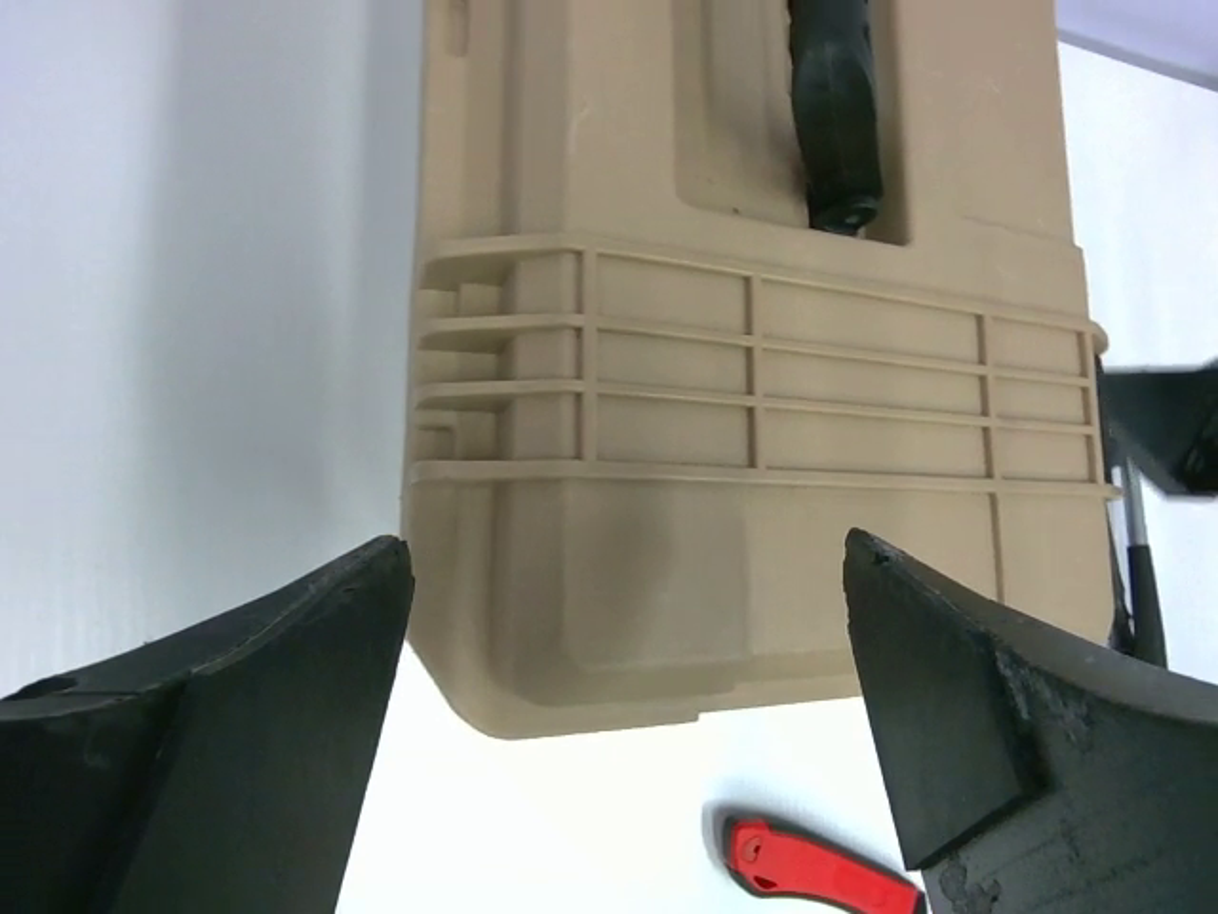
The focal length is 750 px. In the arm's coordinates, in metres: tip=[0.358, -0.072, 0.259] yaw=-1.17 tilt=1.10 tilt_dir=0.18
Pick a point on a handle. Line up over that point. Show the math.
Handle: pixel (771, 861)
Spot straight below the gripper: (574, 561)
Gap right in the picture ≈ 0.185 m
Gap up in the picture ≈ -0.151 m
Picture right, in the arm's axes = (cos(yaw), sin(yaw)) = (cos(-1.17), sin(-1.17)) = (0.390, -0.921)
Picture up, in the arm's axes = (-sin(yaw), cos(yaw)) = (0.921, 0.390)
Move = gap right × picture right + gap up × picture up = 0.185 × (0.390, -0.921) + (-0.151) × (0.921, 0.390) = (-0.067, -0.229) m
Target = tip + move = (0.358, -0.072) + (-0.067, -0.229) = (0.291, -0.301) m
Length of the move = √((-0.067)² + (-0.229)²) = 0.239 m
Lined up to begin with (within 0.02 m)? 0.239 ≥ 0.02, so no
